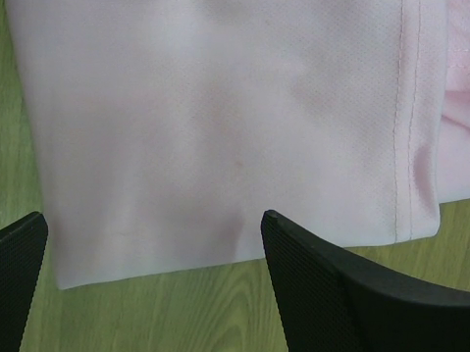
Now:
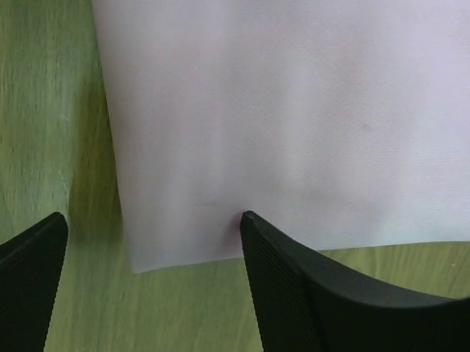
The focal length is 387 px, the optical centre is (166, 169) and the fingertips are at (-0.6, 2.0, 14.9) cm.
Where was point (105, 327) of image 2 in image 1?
[33, 332]
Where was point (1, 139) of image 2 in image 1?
out of view
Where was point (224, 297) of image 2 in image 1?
[137, 301]
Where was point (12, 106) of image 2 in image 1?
out of view
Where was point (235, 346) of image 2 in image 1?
[148, 346]
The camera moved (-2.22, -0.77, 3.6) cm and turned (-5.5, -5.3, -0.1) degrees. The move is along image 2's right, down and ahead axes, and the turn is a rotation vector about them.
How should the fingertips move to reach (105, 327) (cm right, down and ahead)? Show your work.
Match in image 1: (33, 332)
Lens distortion: small
Corrected for the turn = (33, 332) rotated by (5.5, 5.3, 0.1) degrees = (75, 286)
Shift in y = 286 - 327 = -41 px
Pixels from centre = 286 - 169 = 117 px
Depth = (focal length * move down - pixels from centre * move ahead) / shift = (387 * (-0.77) - 117 * 3.6) / (-41) = (-297.99 - 421.2) / (-41) = -719.19 / (-41) = 17.5 cm
Right of the camera = (x - centre x) * depth / focal length = (105 - 166) * 17.5 / 387 = -2.8 cm
Down from the camera = (y - centre y) * depth / focal length = (327 - 169) * 17.5 / 387 = 7.1 cm
Offset = (right, down, depth) - fingertips = (-2.8, 7.1, 17.5) - (-0.6, 2.0, 14.9) = (-2.2, 5.1, 2.6) cm
Is that point where the fingertips would close? no
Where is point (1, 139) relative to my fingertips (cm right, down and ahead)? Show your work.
Match in image 1: out of view, so can't triangulate
Depth ≈ 15.0 cm
Right of the camera = (x - centre x) * depth / focal length = (1 - 166) * 15.0 / 387 = -6.4 cm
Down from the camera = (y - centre y) * depth / focal length = (139 - 169) * 15.0 / 387 = -1.2 cm
Offset = (right, down, depth) - fingertips = (-6.4, -1.2, 15.0) - (-0.6, 2.0, 14.9) = (-5.8, -3.2, 0.1) cm
Is that point where the fingertips would close? no
